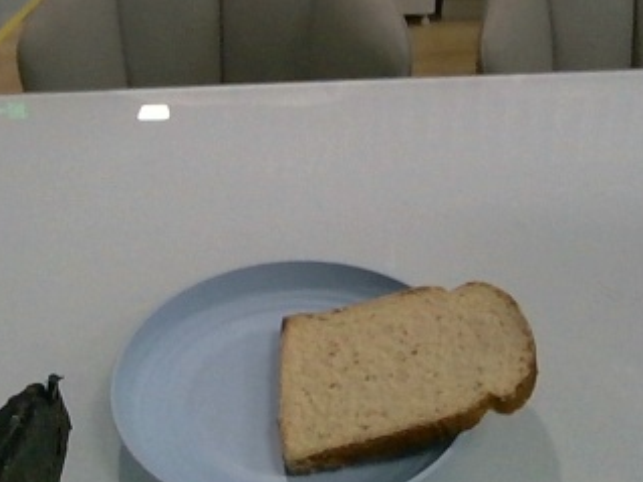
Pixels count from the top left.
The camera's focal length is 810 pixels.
1. The surface at (212, 404) and the surface at (164, 438): distance?
Around 3.5 cm
2. Say the depth of the surface at (587, 446).
Around 42.4 cm
3. From this vantage point, how far off is the surface at (212, 404)?
Around 44.7 cm
4. How far does the camera sit from the surface at (144, 438)?
Around 41.9 cm
5. Which is the far one, the surface at (210, 337) or the surface at (635, 164)?
The surface at (635, 164)
